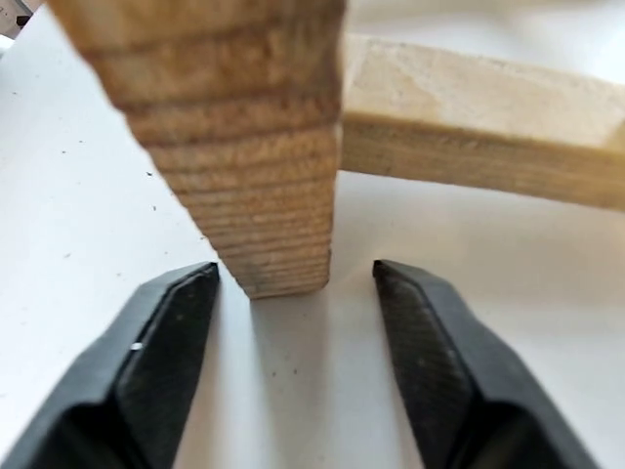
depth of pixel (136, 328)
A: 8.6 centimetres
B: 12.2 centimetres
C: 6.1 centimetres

C

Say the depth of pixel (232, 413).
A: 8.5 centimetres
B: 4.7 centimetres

A

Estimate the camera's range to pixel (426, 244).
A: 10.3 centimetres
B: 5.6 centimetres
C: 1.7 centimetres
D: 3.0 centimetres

A

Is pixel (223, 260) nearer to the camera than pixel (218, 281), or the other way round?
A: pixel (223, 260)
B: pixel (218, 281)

A

